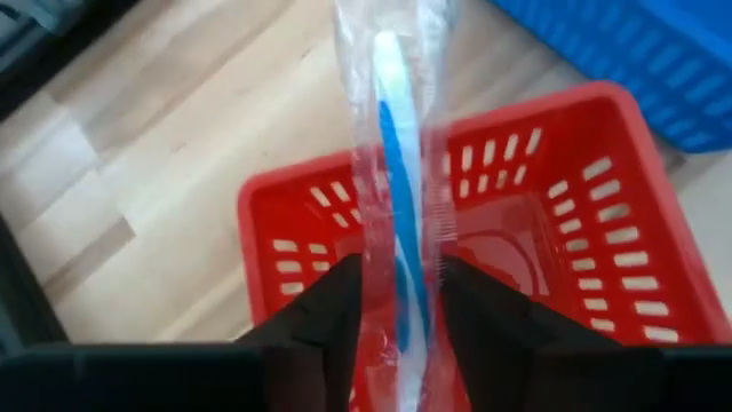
The fingertips would draw level with the blue bin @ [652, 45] after a forward move of 2.5 cm.
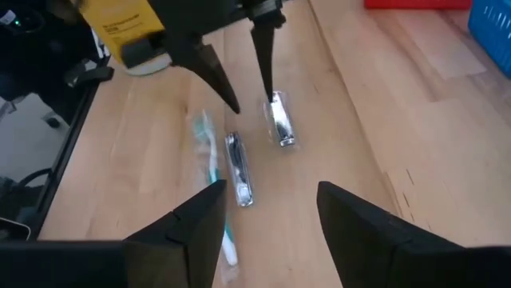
The fingertips would draw level with the blue bin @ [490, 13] after a forward move of 17.8 cm.
